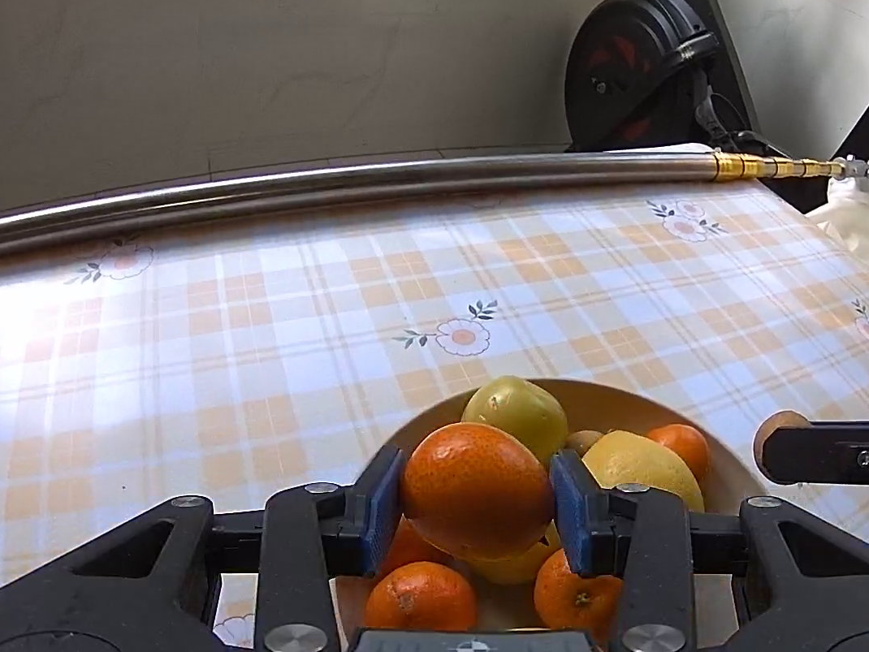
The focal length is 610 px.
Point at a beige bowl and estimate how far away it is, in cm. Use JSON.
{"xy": [600, 408], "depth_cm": 29.0}
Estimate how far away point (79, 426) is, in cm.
25.5
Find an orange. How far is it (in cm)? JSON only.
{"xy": [474, 492], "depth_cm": 12.4}
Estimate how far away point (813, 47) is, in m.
1.085
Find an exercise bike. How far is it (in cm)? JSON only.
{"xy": [654, 71], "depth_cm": 113.2}
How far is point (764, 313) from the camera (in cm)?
40.6
